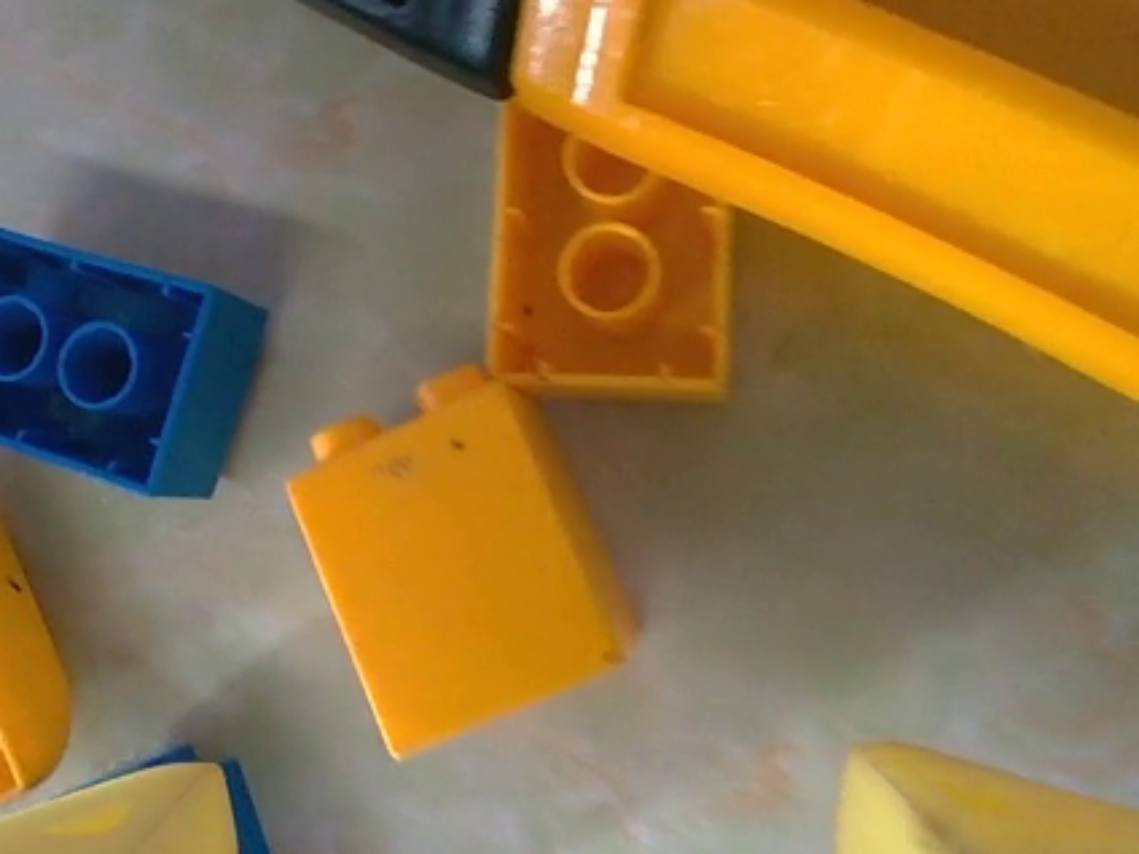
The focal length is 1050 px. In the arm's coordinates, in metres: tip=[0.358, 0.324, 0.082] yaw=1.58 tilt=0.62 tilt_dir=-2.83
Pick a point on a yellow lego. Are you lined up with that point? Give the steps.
Yellow lego: pixel (479, 600)
Where the gripper would land if it went straight down: (622, 700)
Offset right in the picture ≈ -0.013 m
Offset up in the picture ≈ 0.017 m
Picture right, in the arm's axes = (cos(yaw), sin(yaw)) = (cos(1.58), sin(1.58)) = (-0.009, 1.000)
Picture up, in the arm's axes = (-sin(yaw), cos(yaw)) = (-1.000, -0.009)
Move = offset right * picture right + offset up * picture up = -0.013 * (-0.009, 1.000) + 0.017 * (-1.000, -0.009) = (-0.017, -0.013) m
New position = tip + move = (0.358, 0.324) + (-0.017, -0.013) = (0.341, 0.311) m
Length of the move = sqrt((-0.017)^2 + (-0.013)^2) = 0.021 m
Lined up (within 0.02 m)? 0.021 >= 0.02, so no
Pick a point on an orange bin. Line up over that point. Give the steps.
Orange bin: pixel (997, 17)
Where the gripper would land if it went straight down: (622, 700)
Offset right in the picture ≈ 0.059 m
Offset up in the picture ≈ 0.097 m
Picture right, in the arm's axes = (cos(yaw), sin(yaw)) = (cos(1.58), sin(1.58)) = (-0.009, 1.000)
Picture up, in the arm's axes = (-sin(yaw), cos(yaw)) = (-1.000, -0.009)
Move = offset right * picture right + offset up * picture up = 0.059 * (-0.009, 1.000) + 0.097 * (-1.000, -0.009) = (-0.098, 0.058) m
New position = tip + move = (0.358, 0.324) + (-0.098, 0.058) = (0.260, 0.382) m
Length of the move = sqrt((-0.098)^2 + 0.058^2) = 0.114 m
Already lined up (within 0.02 m)? 0.114 >= 0.02, so no
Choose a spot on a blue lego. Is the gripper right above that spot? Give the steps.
Blue lego: pixel (89, 363)
Where the gripper would land if it went straight down: (622, 700)
Offset right in the picture ≈ -0.077 m
Offset up in the picture ≈ 0.053 m
Picture right, in the arm's axes = (cos(yaw), sin(yaw)) = (cos(1.58), sin(1.58)) = (-0.009, 1.000)
Picture up, in the arm's axes = (-sin(yaw), cos(yaw)) = (-1.000, -0.009)
Move = offset right * picture right + offset up * picture up = -0.077 * (-0.009, 1.000) + 0.053 * (-1.000, -0.009) = (-0.052, -0.077) m
New position = tip + move = (0.358, 0.324) + (-0.052, -0.077) = (0.306, 0.247) m
Length of the move = sqrt((-0.052)^2 + (-0.077)^2) = 0.093 m
Lined up (within 0.02 m)? 0.093 >= 0.02, so no
